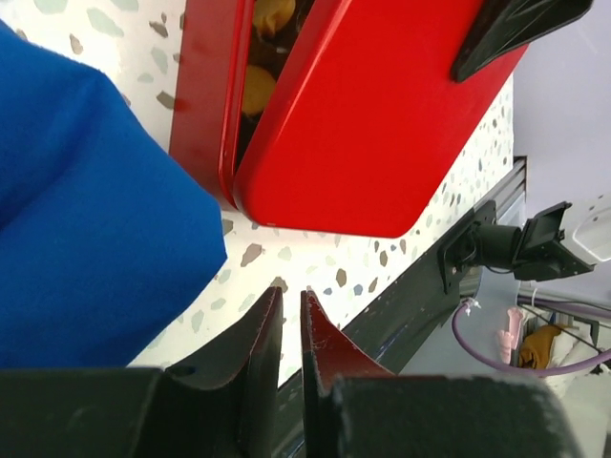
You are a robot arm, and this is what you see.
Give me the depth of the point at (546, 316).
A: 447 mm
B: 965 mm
B
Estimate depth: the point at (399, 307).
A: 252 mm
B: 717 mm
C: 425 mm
C
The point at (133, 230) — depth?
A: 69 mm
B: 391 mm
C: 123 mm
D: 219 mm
C
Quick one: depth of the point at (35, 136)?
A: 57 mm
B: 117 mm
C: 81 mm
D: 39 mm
B
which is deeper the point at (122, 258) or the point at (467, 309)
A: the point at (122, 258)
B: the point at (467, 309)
B
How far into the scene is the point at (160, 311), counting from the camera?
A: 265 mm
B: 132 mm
B
